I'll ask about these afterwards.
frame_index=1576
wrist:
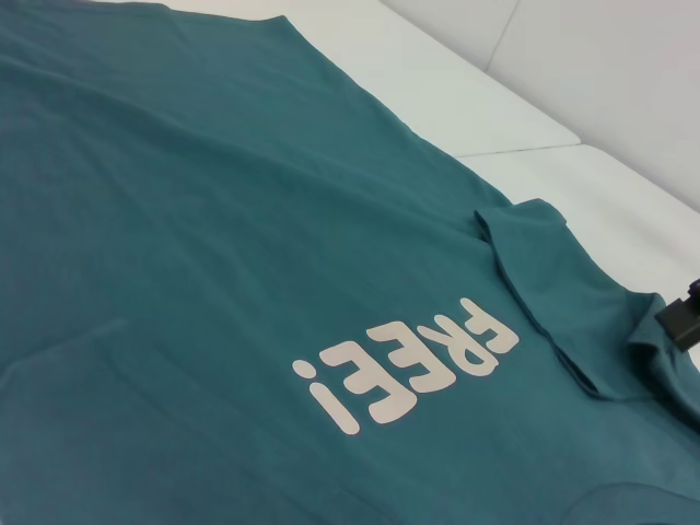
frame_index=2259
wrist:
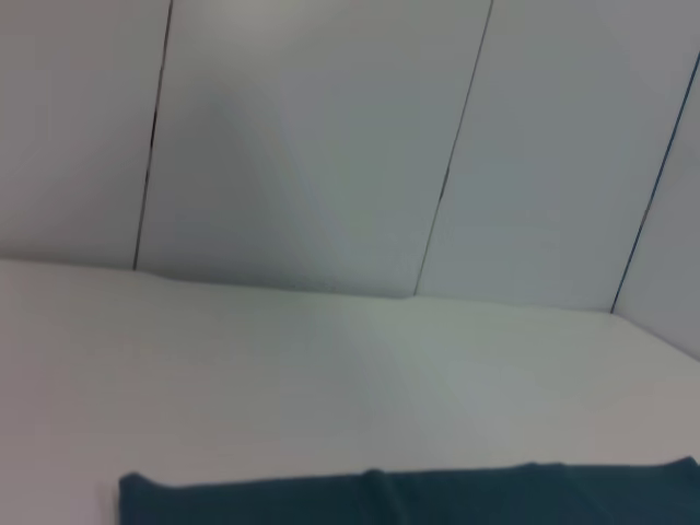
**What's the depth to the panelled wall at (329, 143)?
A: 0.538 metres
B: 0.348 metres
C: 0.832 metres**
C

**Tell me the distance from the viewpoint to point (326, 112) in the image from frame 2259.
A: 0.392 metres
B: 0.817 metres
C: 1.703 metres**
B

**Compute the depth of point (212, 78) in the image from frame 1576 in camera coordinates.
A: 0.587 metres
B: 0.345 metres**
A

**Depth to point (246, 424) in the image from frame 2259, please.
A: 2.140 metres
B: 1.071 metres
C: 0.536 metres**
C

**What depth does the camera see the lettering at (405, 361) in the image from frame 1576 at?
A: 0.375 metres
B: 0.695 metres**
A

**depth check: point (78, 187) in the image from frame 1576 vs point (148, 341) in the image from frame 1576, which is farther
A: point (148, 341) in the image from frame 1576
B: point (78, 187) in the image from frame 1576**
B

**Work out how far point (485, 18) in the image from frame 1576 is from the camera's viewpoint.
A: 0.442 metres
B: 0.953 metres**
B

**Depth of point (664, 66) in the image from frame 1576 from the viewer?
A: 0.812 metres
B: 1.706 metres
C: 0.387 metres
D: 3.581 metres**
A

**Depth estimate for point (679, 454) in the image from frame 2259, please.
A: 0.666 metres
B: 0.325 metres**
A

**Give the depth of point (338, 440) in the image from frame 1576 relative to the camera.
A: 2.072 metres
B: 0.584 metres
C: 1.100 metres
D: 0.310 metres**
D

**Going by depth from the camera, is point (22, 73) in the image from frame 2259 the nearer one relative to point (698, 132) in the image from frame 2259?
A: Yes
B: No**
A

